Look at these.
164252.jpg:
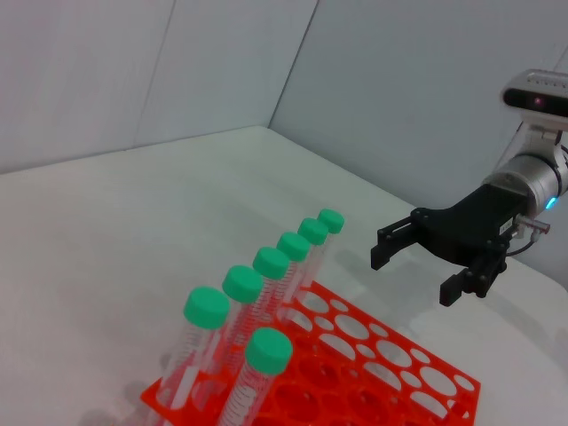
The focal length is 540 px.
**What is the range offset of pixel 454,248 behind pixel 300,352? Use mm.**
roughly 99 mm

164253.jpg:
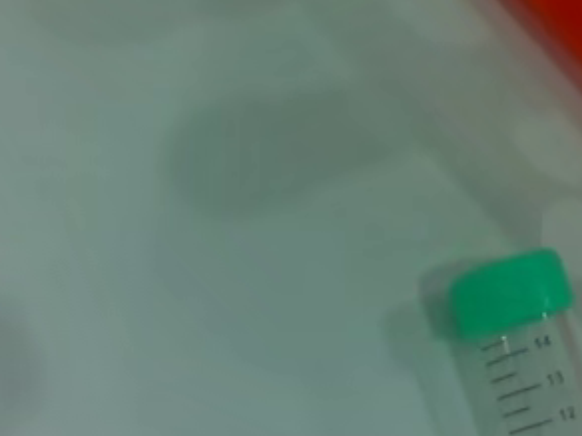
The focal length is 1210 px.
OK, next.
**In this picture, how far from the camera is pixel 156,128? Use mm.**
roughly 218 mm

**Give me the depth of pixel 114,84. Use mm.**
roughly 218 mm

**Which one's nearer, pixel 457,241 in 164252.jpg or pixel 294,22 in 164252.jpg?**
pixel 457,241 in 164252.jpg

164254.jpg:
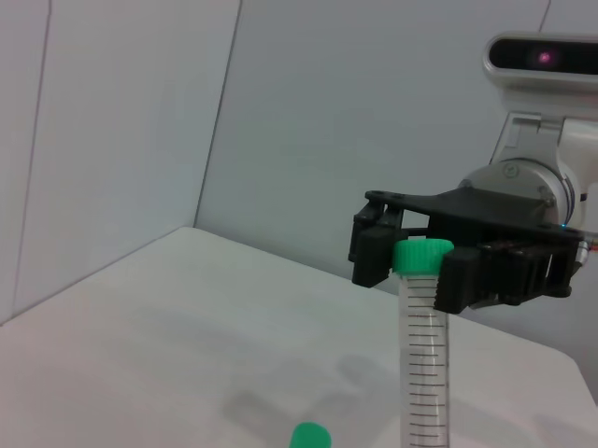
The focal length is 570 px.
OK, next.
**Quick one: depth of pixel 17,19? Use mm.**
roughly 421 mm

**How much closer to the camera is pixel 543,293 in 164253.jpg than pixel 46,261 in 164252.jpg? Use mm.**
222 mm

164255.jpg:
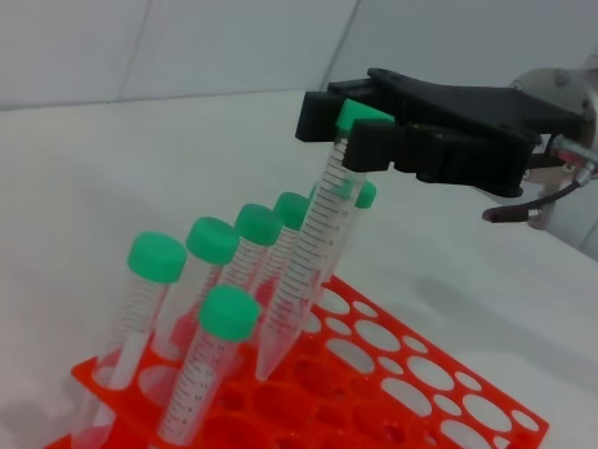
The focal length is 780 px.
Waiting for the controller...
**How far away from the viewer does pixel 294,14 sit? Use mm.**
roughly 917 mm

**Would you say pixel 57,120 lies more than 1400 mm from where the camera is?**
no

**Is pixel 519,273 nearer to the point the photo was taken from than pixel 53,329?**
no

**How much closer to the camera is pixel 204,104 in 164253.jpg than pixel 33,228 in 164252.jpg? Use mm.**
240 mm

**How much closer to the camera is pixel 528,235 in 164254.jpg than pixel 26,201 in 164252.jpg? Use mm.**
216 mm

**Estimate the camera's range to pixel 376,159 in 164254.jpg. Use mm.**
roughly 819 mm

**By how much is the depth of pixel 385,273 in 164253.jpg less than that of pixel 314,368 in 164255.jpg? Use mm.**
176 mm

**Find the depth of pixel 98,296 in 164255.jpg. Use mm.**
roughly 465 mm

